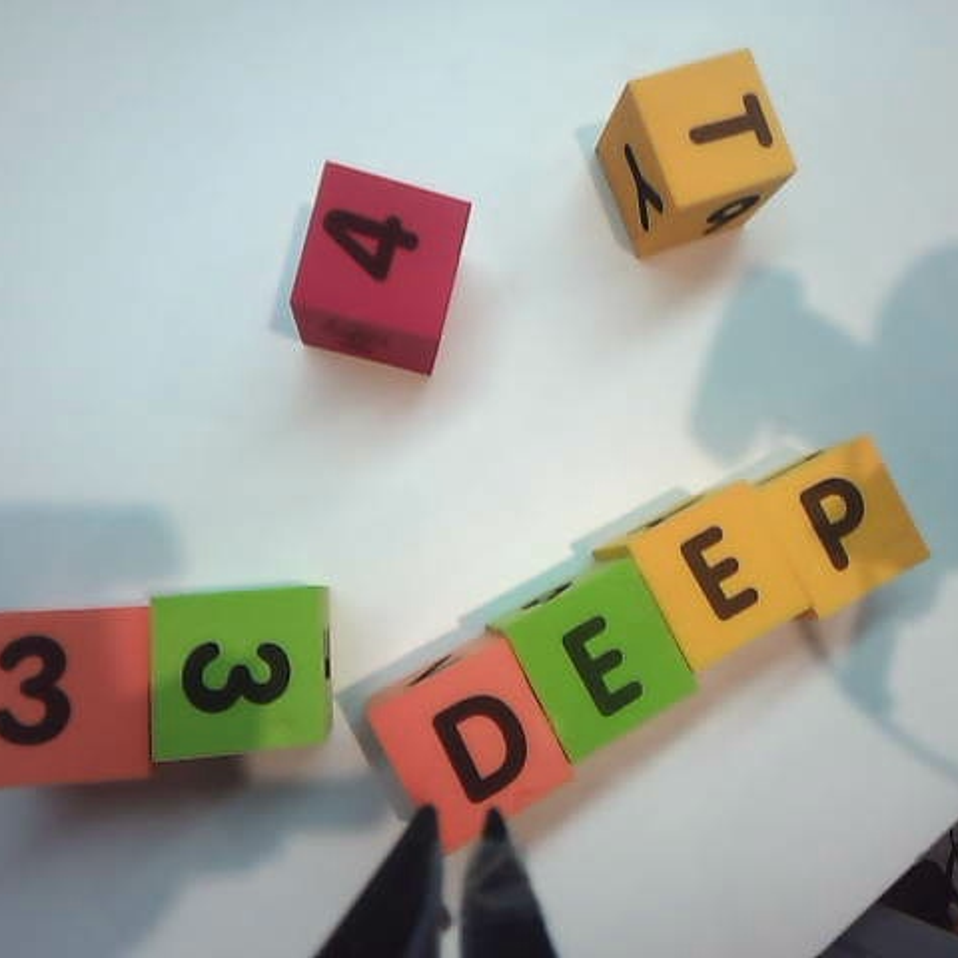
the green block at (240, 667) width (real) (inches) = 2.0
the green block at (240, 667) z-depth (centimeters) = 27.9
